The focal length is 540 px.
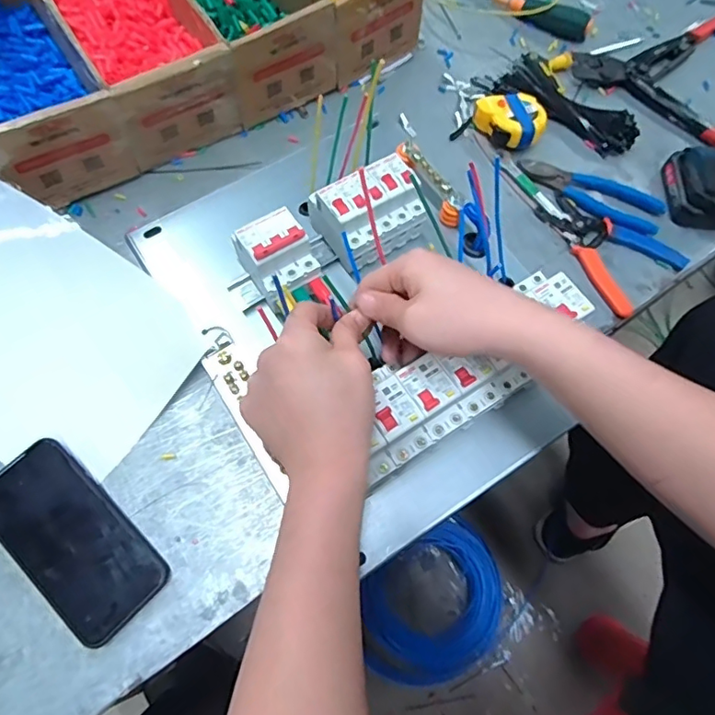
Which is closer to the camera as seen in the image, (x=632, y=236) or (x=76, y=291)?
(x=76, y=291)

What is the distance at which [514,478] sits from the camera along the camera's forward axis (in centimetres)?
92.5

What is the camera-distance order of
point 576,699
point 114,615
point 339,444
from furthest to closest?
point 576,699, point 114,615, point 339,444

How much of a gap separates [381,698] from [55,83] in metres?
0.917

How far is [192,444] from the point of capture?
1.625ft

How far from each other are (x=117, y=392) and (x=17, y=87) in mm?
389

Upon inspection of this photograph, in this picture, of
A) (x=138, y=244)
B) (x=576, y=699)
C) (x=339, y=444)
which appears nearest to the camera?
(x=339, y=444)

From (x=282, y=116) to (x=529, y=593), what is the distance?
2.611ft

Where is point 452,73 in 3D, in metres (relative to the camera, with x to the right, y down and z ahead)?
(0.122, -0.368, 0.696)

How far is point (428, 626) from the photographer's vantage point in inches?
33.90

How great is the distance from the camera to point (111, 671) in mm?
421

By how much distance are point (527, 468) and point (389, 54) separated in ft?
2.168

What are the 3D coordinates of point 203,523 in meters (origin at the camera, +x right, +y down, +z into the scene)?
(-0.133, 0.142, 0.469)

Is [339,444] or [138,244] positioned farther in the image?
[138,244]

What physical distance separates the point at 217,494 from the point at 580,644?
2.236 ft

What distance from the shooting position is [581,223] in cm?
60.8

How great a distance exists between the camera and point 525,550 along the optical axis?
90.4 centimetres

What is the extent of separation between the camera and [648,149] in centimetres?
67.2

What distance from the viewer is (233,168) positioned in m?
0.625

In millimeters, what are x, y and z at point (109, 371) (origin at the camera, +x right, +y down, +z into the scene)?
(-238, 13, 516)

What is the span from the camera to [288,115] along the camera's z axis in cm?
65.4

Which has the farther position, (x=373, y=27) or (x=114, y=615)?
(x=373, y=27)

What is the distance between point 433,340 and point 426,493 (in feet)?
0.544
